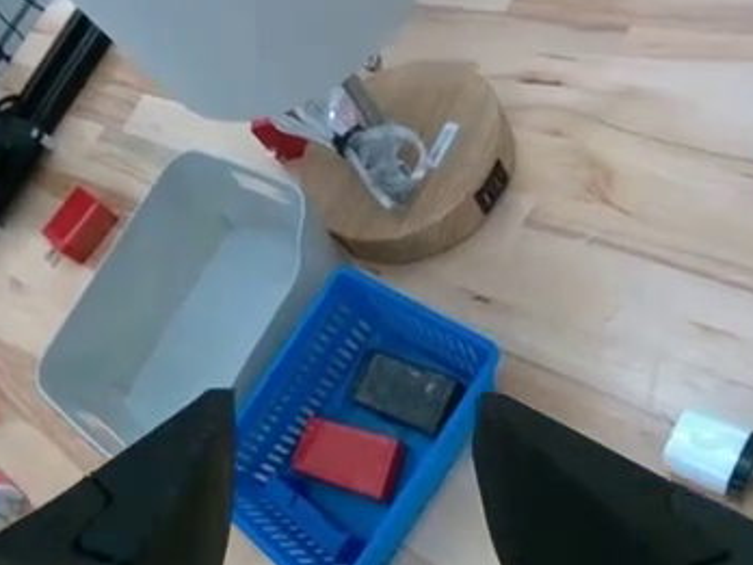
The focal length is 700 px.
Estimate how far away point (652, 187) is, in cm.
39.8
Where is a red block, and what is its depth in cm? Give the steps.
Position in the image: (349, 457)
Opposite edges: (339, 486), (358, 429)
Apparent size = √((358 - 339)² + (486 - 429)²) = 60 px
Real size ≈ 3.4 cm
Distance = focal length · real size / apparent size = 700 · 3.4 / 60 = 39.7 cm
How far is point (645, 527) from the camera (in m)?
0.065
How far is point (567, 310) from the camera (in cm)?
39.3
